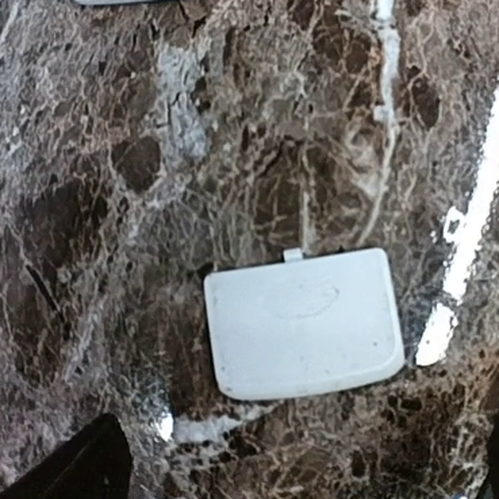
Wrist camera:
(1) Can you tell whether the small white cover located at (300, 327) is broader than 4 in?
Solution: Nope.
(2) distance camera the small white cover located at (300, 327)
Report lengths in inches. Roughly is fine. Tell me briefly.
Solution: 5 in, roughly.
